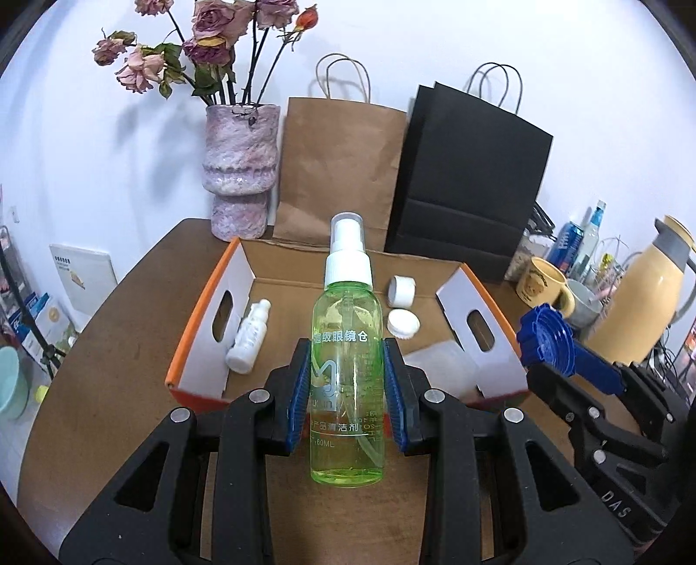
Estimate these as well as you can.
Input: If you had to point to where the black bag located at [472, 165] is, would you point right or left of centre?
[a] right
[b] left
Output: a
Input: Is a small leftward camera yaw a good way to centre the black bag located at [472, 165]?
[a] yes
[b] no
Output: b
